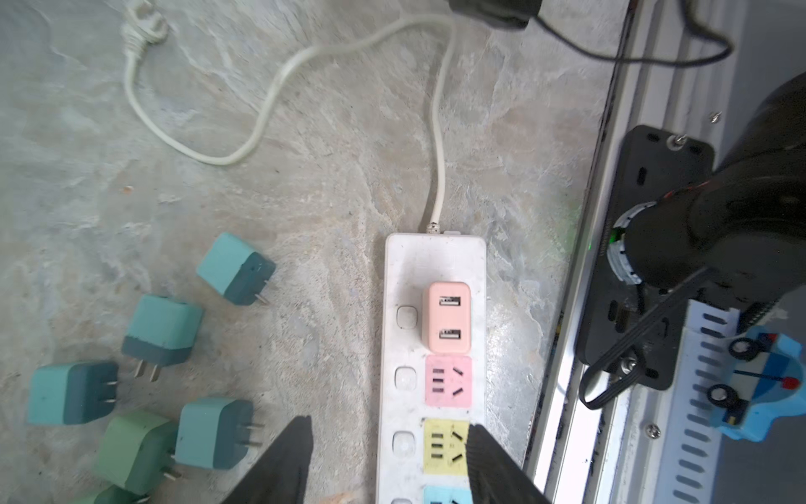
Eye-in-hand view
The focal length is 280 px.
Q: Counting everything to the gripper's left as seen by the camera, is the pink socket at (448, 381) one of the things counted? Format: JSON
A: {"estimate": "no"}
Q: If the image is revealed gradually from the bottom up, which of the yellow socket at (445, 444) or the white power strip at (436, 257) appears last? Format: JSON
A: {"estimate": "the white power strip"}
